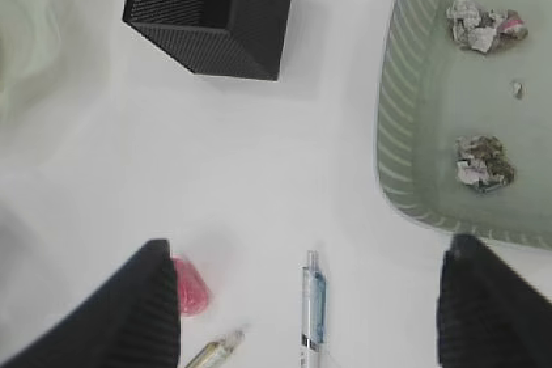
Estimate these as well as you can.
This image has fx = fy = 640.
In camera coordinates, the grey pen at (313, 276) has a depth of 17 in.
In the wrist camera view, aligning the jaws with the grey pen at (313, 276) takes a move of 0 in to the right and 8 in down.
